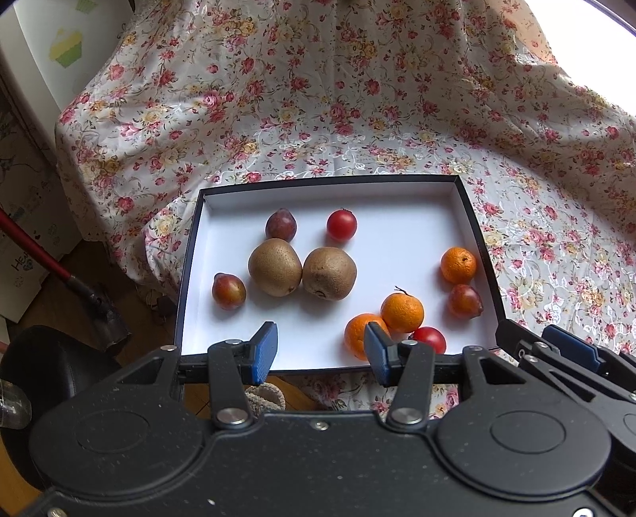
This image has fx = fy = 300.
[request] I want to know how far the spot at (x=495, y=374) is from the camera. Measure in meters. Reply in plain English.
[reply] From the viewpoint of this photo, the spot at (x=495, y=374) is 0.08 m away.
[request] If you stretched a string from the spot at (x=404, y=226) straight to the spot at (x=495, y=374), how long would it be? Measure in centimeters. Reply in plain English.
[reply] distance from the spot at (x=404, y=226) to the spot at (x=495, y=374) is roughly 28 cm
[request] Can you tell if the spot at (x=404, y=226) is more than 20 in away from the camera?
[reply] No
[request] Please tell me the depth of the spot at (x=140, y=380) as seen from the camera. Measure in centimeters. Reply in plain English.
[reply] From where the picture was taken, the spot at (x=140, y=380) is about 8 cm away.
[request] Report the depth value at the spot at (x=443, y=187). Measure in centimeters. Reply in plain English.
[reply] Measured from the camera, the spot at (x=443, y=187) is 35 cm away.
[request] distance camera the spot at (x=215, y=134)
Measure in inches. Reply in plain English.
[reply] From the viewpoint of this photo, the spot at (x=215, y=134) is 16 in away.
